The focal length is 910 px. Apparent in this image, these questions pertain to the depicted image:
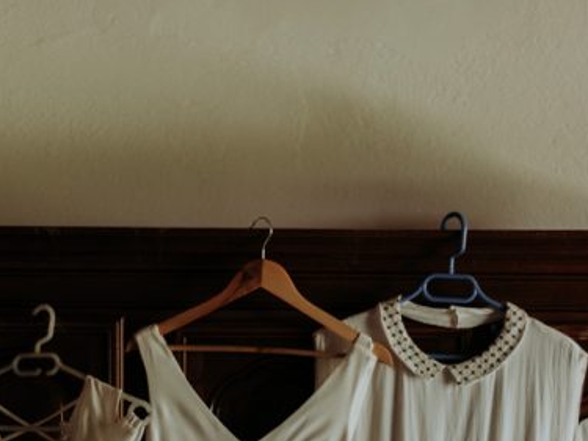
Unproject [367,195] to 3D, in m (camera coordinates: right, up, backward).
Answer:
(0.18, 0.06, -2.22)

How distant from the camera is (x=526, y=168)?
87.6 inches

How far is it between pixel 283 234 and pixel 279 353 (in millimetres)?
240

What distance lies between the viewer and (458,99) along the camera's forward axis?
2244 mm

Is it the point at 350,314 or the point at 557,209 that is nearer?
the point at 350,314

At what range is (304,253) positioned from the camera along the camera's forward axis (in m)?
1.75

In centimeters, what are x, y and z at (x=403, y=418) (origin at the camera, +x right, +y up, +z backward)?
(21, -38, -174)

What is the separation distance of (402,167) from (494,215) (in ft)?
0.84

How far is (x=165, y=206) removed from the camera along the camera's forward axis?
2220mm

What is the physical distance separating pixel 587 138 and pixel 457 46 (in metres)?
0.39

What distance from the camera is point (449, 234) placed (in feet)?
5.65

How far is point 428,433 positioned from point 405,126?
0.81 metres

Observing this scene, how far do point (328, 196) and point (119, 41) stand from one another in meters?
0.64

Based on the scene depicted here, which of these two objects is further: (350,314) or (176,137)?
(176,137)

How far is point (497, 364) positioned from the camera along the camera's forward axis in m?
1.74

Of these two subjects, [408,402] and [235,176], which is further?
[235,176]

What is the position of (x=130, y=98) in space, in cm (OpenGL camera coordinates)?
(-40, 30, -224)

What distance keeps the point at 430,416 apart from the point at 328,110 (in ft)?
2.75

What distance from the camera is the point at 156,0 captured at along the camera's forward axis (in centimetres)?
226

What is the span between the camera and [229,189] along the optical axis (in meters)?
2.22

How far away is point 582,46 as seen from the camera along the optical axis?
226 cm
